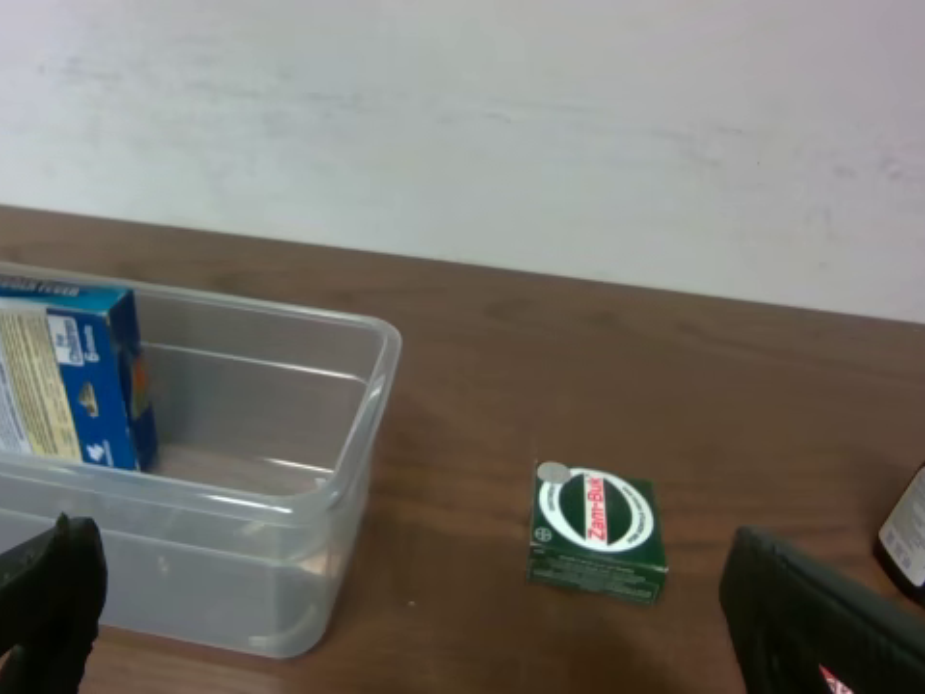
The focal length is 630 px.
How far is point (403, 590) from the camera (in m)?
0.290
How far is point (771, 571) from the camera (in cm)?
8.4
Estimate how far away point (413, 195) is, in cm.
58.6
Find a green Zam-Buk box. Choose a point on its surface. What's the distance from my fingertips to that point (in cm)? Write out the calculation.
Where the fingertips would meet: pixel (411, 574), depth ~ 9.5 cm
Green Zam-Buk box: pixel (596, 531), depth ~ 29.5 cm
Ahead = object depth - fingertip depth = 29.5 - 9.5 = 20.0 cm
Right of the fingertips ~ 8.7 cm
Down from the fingertips ~ 5.4 cm
Straight-line distance = sqrt(ahead**2 + right**2 + down**2) = sqrt(20.0**2 + 8.7**2 + 5.4**2) = 22.5 cm
